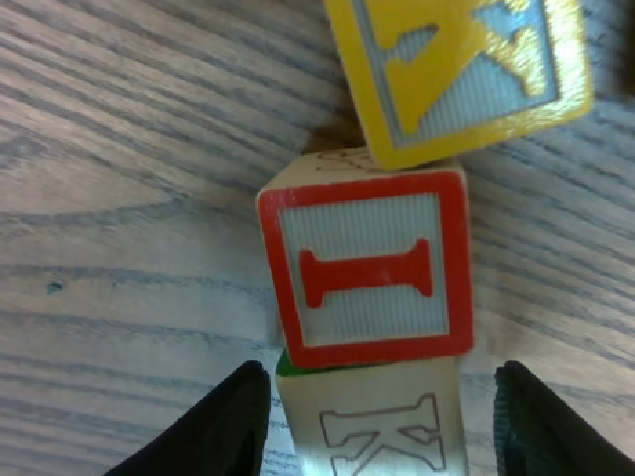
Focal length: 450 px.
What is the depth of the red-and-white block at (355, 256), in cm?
6.5
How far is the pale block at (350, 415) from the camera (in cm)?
7.5
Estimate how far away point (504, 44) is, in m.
0.056
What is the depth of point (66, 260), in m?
0.101
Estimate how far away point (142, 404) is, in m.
0.113
